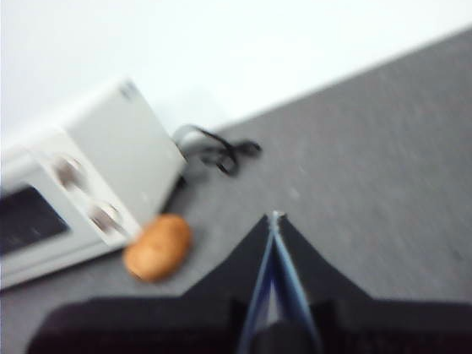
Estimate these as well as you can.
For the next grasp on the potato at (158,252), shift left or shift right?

Left, judging by the image.

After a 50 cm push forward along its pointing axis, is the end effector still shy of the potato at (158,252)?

No.

